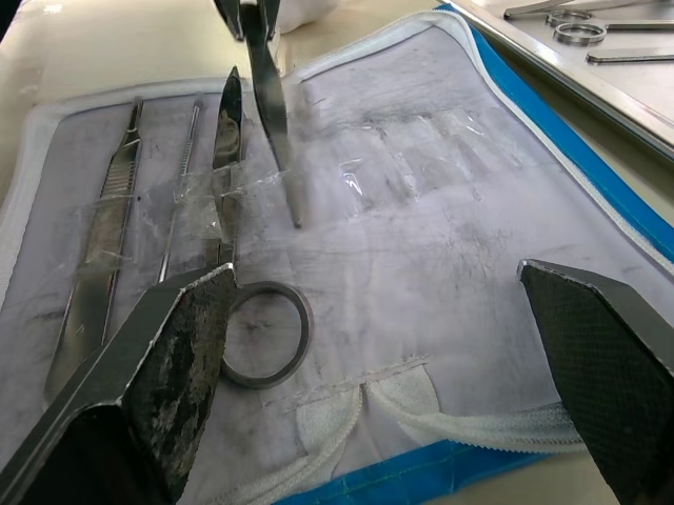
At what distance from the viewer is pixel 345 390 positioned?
0.09 m

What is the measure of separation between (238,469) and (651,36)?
0.23 meters

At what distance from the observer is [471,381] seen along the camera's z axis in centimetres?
8.8

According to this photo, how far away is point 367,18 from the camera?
0.685 ft

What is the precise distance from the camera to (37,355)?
9.4 centimetres

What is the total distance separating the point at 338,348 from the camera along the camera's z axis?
94 millimetres

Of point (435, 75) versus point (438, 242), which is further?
point (435, 75)

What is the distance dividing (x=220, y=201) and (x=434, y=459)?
0.282 ft

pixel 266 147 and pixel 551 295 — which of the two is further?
pixel 266 147

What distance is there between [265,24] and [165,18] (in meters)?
0.13

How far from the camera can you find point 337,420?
0.274 feet

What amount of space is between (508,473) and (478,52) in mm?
147

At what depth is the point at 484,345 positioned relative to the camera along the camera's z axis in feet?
0.30

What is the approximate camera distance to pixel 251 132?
0.14m

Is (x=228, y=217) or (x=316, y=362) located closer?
(x=316, y=362)

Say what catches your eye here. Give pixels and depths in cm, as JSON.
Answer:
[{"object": "scissors", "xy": [237, 210], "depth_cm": 12.0}]

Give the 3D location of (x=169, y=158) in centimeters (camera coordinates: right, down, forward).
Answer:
(-5.6, -3.0, 13.7)

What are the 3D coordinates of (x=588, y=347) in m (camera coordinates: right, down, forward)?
(0.044, 0.017, 0.073)
